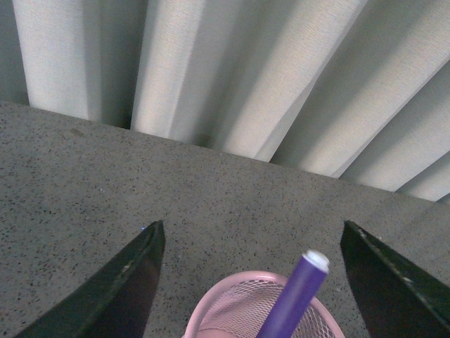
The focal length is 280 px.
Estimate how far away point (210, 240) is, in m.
0.280
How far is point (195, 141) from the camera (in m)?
0.407
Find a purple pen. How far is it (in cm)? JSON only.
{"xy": [310, 272], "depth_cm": 13.8}
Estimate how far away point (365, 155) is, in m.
0.457
